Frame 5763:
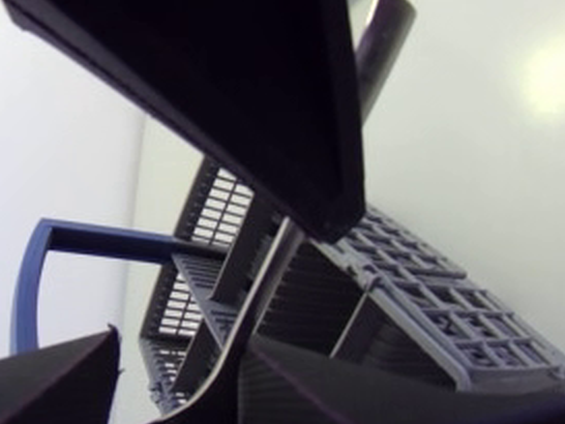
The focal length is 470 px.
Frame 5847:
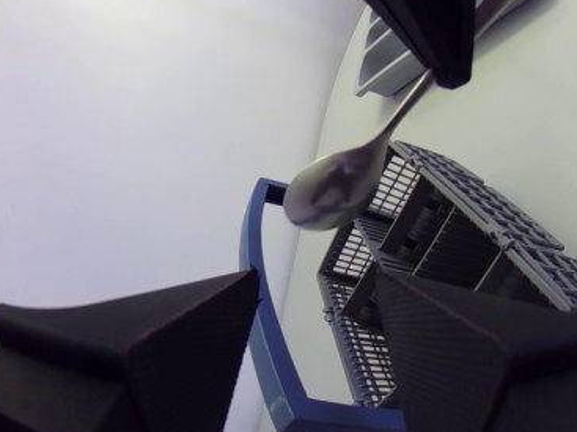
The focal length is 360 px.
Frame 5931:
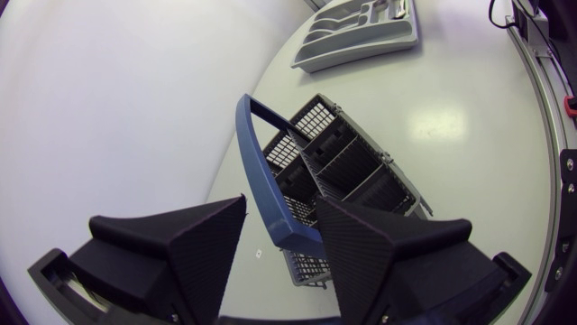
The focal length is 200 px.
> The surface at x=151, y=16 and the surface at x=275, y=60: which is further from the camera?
The surface at x=275, y=60.
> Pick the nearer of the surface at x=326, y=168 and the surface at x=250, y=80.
The surface at x=326, y=168.
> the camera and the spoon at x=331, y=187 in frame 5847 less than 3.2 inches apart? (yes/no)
No.
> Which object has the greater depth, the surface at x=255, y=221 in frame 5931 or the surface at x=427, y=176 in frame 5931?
The surface at x=255, y=221 in frame 5931.
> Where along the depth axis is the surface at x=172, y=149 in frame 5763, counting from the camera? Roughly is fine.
27 inches.
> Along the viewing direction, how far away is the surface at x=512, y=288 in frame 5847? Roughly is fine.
6 inches.
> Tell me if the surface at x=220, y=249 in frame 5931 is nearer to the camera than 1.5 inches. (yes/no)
No.
